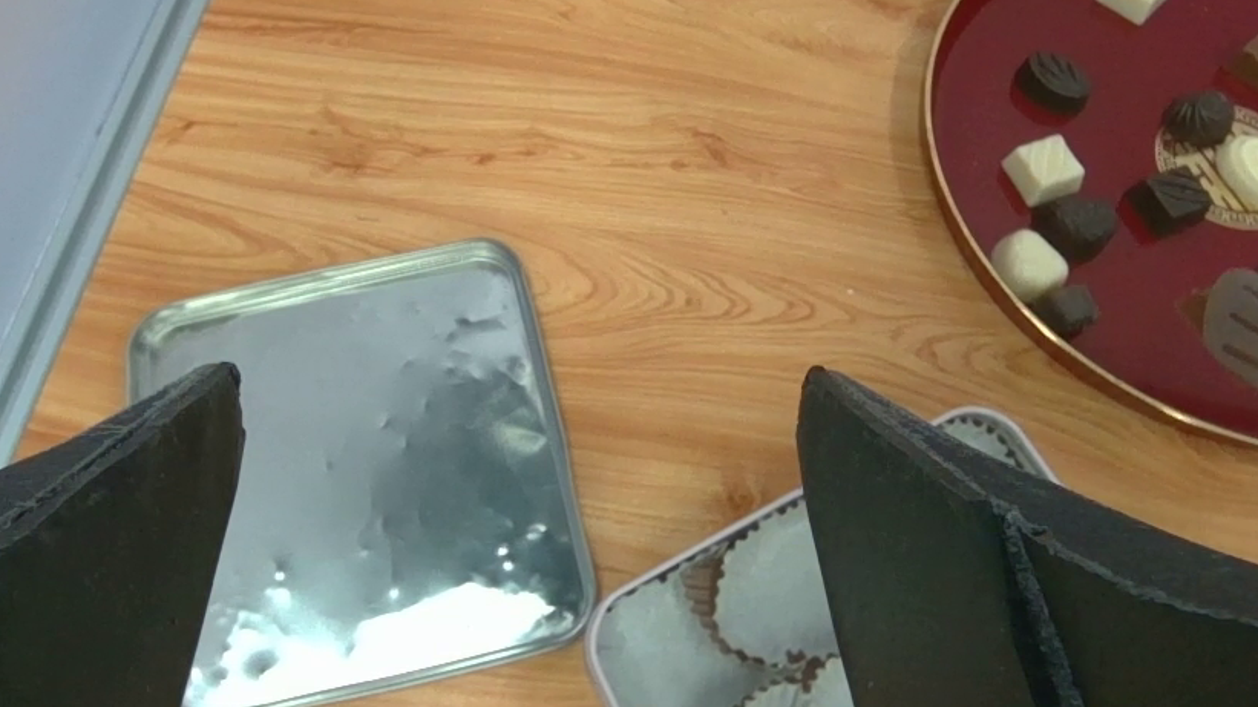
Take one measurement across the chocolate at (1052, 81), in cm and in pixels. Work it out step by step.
True span: about 3.5 cm
Opposite edges: (1020, 67), (1088, 97)
Span in pixels = sqrt((1088 - 1020)^2 + (97 - 67)^2) = 74 px
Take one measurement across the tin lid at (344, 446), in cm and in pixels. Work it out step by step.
True span: about 18.9 cm
Opposite edges: (309, 274), (394, 687)
Span in pixels = sqrt((394 - 309)^2 + (687 - 274)^2) = 422 px
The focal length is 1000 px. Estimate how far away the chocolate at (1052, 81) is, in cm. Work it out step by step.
Distance = focal length * true span / span in pixels = 1000 * 3.5 / 74 = 47.3 cm
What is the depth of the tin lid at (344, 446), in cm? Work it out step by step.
Distance = focal length * true span / span in pixels = 1000 * 18.9 / 422 = 44.8 cm
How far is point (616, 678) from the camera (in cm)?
38.0
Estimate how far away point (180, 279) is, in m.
0.484
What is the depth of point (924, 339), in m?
0.448
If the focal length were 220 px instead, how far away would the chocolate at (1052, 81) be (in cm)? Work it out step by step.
Distance = focal length * true span / span in pixels = 220 * 3.5 / 74 = 10.4 cm
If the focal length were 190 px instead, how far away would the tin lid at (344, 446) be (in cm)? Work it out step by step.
Distance = focal length * true span / span in pixels = 190 * 18.9 / 422 = 8.5 cm
